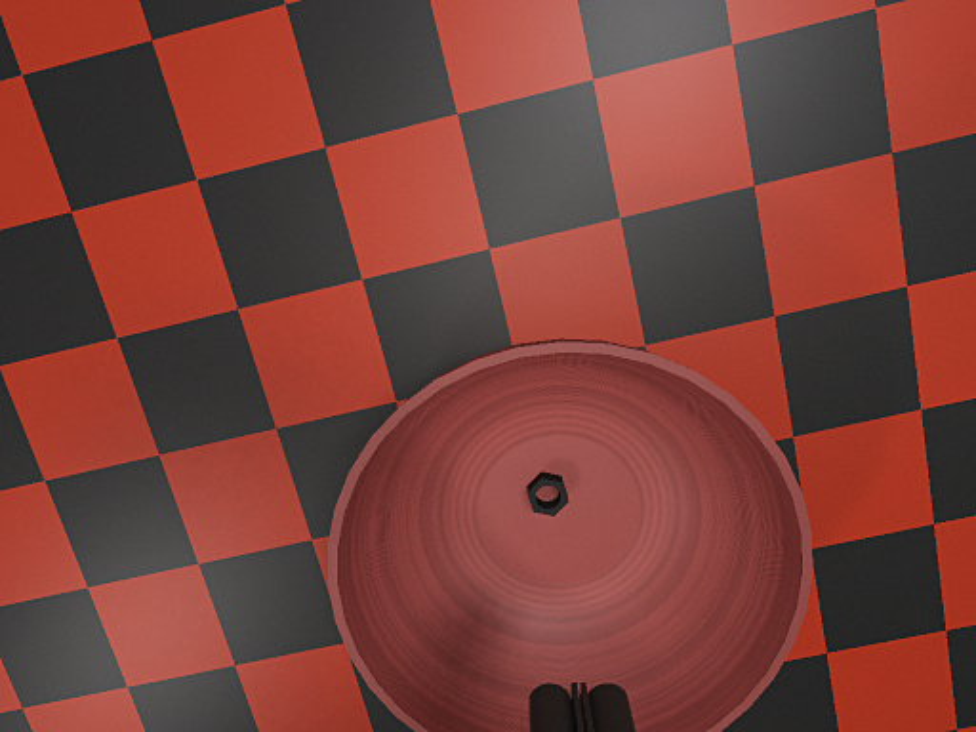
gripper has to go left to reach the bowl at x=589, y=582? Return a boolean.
False
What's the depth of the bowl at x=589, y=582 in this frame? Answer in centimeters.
29.1
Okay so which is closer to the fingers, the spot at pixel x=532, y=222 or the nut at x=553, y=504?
nut at x=553, y=504
